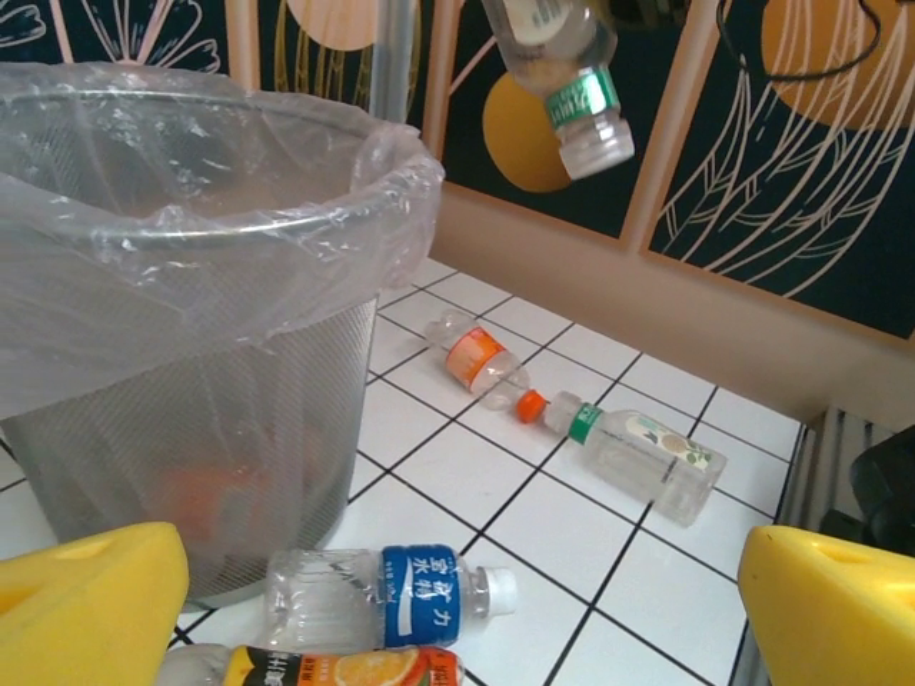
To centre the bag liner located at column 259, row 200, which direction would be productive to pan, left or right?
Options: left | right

left

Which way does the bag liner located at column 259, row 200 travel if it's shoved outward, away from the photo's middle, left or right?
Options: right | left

left

